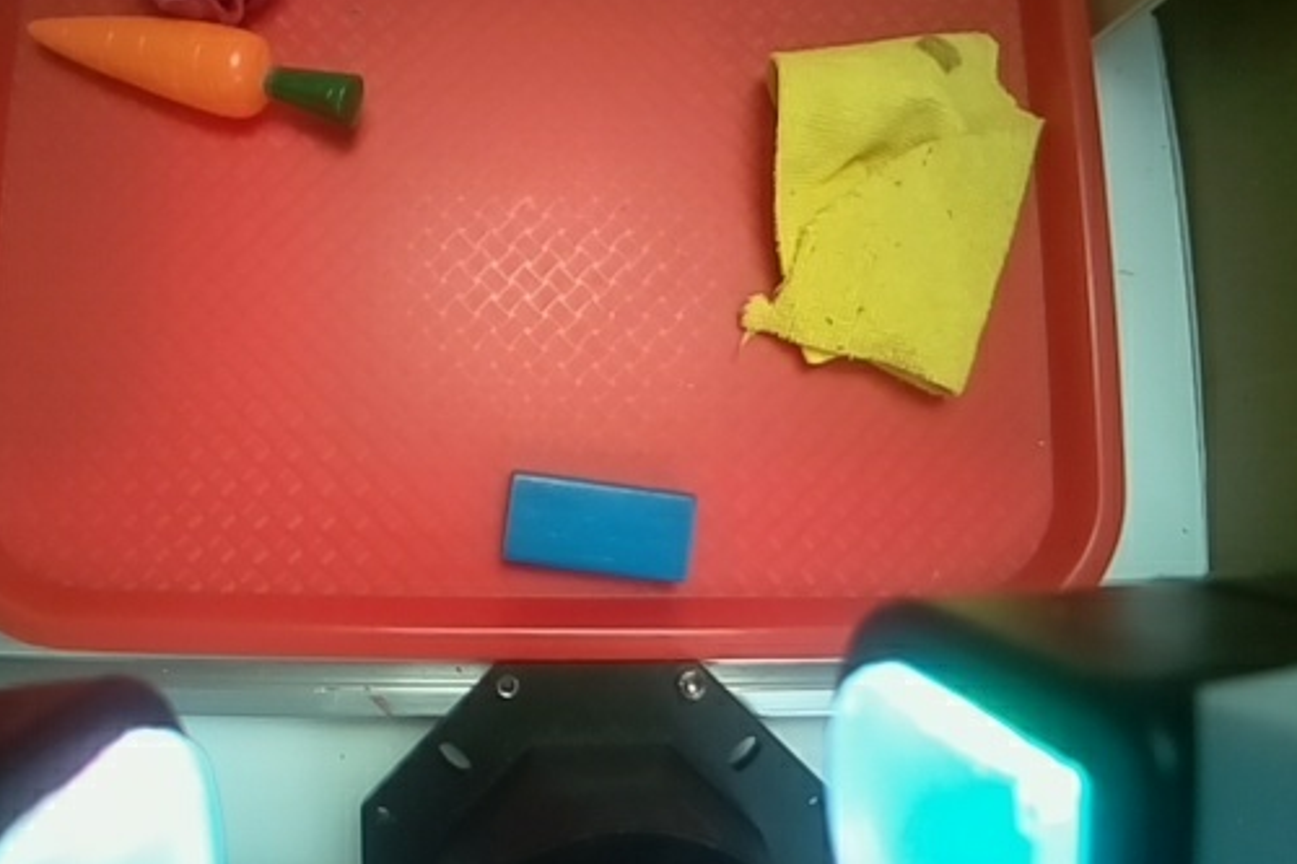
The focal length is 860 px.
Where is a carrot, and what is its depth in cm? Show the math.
Pixel: (206, 66)
Edges: (184, 102), (207, 25)
Span in pixels = sqrt((207 - 184)^2 + (102 - 25)^2) = 80 px
True span ≈ 2.7 cm
Distance from the camera = focal length * true span / span in pixels = 860 * 2.7 / 80 = 29.0 cm
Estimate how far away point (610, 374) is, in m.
0.29
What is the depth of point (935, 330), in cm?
27.8
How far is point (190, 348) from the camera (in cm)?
28.9
